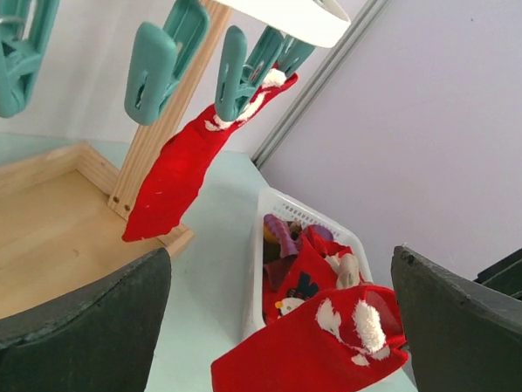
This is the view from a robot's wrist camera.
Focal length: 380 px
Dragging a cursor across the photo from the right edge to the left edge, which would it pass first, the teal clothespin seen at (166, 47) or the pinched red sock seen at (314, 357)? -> the pinched red sock
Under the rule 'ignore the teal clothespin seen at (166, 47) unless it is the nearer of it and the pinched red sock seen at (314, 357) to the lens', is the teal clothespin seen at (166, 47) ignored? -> no
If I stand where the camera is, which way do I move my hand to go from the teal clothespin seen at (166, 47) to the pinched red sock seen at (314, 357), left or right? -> right
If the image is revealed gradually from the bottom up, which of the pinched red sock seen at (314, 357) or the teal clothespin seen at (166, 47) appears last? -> the teal clothespin
